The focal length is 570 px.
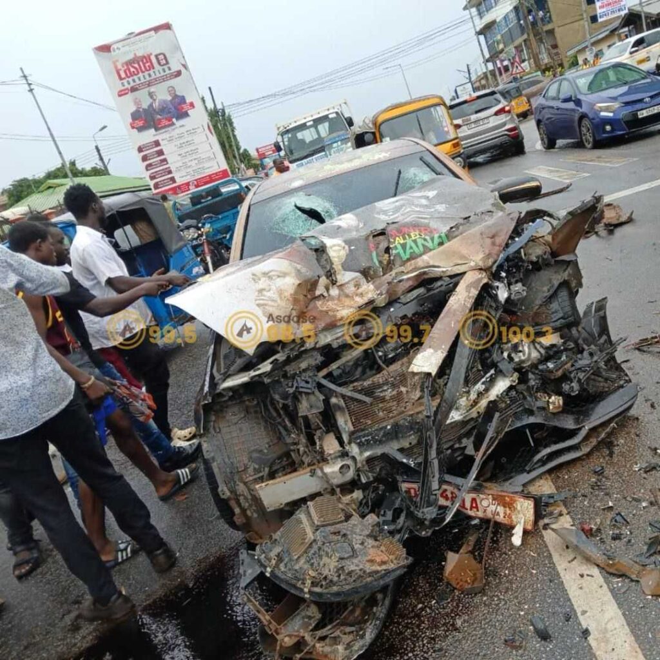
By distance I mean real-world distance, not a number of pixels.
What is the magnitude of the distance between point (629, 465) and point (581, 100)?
10.3 m

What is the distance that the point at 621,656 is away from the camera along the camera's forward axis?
192cm

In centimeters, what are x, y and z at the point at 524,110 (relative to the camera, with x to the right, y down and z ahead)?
(794, -894, 2319)

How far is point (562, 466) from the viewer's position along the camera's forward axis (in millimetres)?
2932

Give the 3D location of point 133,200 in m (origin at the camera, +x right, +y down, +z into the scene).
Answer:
(-2.74, -1.81, 7.93)

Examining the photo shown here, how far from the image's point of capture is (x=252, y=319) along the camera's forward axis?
2.67 m

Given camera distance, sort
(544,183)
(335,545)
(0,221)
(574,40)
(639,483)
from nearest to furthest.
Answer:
(335,545) < (639,483) < (544,183) < (0,221) < (574,40)

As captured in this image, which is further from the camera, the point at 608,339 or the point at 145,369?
the point at 145,369

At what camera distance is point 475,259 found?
9.00ft

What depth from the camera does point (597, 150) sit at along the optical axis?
11.2m

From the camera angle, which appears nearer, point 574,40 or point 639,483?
point 639,483

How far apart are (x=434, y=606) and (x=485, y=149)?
12927 millimetres

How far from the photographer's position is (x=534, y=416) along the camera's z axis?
8.89ft

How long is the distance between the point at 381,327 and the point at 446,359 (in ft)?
1.14

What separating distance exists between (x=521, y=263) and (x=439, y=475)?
3.83 ft

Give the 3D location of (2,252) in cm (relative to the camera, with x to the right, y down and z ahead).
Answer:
(-147, -35, 256)

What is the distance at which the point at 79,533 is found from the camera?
9.26 ft

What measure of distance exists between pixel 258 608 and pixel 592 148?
11.8 meters

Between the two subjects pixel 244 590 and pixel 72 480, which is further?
pixel 72 480

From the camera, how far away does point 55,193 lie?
2814 centimetres

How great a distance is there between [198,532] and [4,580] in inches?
57.3

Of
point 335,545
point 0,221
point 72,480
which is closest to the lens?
point 335,545

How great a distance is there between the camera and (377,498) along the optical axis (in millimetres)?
2555
